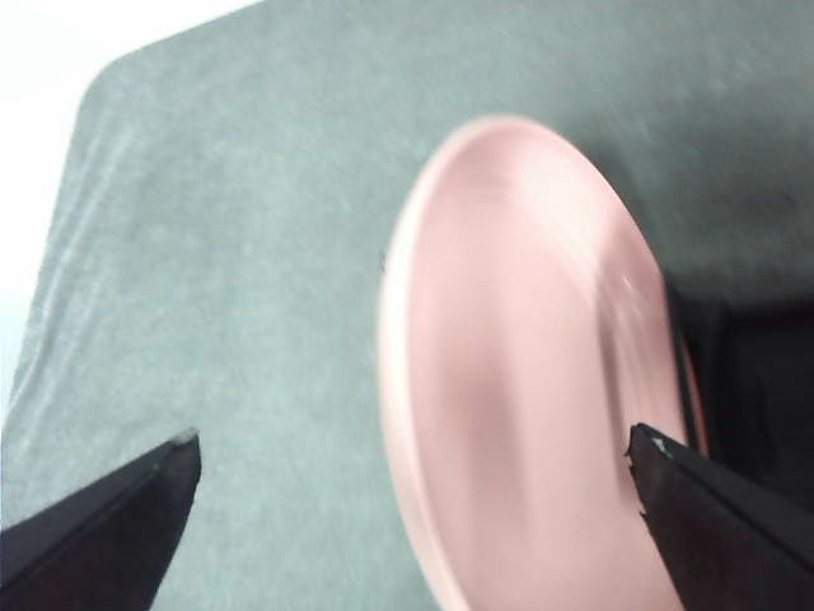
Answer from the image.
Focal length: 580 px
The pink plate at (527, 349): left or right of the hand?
Right.
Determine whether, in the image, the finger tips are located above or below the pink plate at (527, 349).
Below.
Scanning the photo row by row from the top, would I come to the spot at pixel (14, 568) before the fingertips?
No.
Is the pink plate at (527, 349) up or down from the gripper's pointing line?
Down.
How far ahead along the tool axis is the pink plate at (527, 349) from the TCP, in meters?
~0.108 m.
